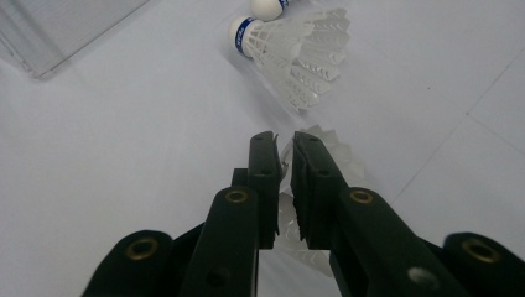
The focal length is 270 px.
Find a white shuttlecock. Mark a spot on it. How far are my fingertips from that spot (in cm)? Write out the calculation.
Where the fingertips would meet: pixel (283, 164), depth: about 11.2 cm
White shuttlecock: pixel (294, 46), depth: about 14.1 cm
Ahead = object depth - fingertip depth = 14.1 - 11.2 = 2.9 cm
Right of the fingertips: about 0.8 cm
Down from the fingertips: about -6.0 cm
Straight-line distance = sqrt(ahead^2 + right^2 + down^2) = sqrt(2.9^2 + 0.8^2 + (-6.0)^2) = 6.7 cm
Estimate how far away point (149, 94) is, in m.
0.197
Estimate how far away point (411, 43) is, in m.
0.201
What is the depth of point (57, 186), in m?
0.179
